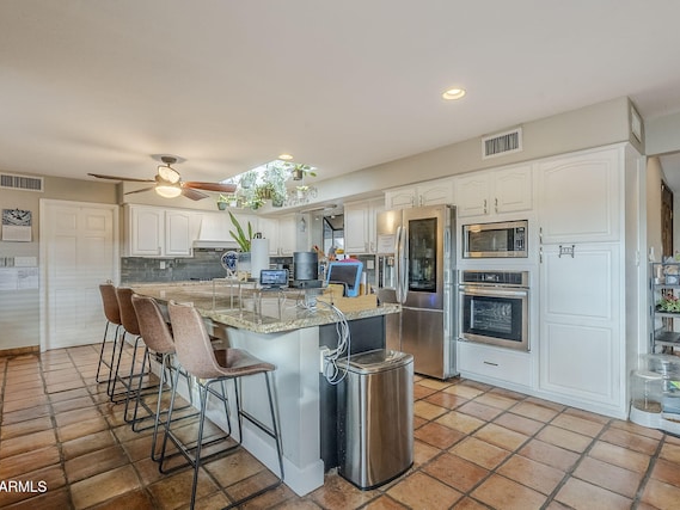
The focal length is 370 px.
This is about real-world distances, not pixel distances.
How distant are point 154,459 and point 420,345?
100 inches

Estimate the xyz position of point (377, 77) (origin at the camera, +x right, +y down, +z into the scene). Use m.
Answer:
(0.24, -1.17, 2.45)

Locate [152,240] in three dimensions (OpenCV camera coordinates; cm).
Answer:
(-291, -22, 579)

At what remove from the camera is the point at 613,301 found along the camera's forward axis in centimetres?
282

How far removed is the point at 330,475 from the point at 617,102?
3.25m

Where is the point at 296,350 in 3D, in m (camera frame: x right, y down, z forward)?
(-0.23, 0.50, 1.96)

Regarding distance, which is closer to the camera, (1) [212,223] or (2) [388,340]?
(2) [388,340]

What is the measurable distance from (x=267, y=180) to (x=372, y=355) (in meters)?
3.30

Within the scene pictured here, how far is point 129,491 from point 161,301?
1519mm

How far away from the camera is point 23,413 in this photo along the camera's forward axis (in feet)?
9.79

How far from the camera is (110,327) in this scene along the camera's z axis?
579 centimetres

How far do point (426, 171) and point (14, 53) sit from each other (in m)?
3.39

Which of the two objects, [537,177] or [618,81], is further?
[537,177]

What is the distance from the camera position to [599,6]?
5.83 ft

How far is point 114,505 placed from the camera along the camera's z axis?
6.08ft

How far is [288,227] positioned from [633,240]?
5.20 m

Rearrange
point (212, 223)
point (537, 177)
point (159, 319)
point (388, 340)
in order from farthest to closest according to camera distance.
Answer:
point (212, 223) → point (388, 340) → point (537, 177) → point (159, 319)

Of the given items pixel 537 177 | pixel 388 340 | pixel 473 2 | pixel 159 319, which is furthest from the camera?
pixel 388 340

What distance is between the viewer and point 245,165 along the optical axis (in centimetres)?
457

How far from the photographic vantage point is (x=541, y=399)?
10.6 ft

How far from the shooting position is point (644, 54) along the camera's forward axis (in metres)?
2.19

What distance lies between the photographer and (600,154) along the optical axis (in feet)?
9.49

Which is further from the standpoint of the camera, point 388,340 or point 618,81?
point 388,340
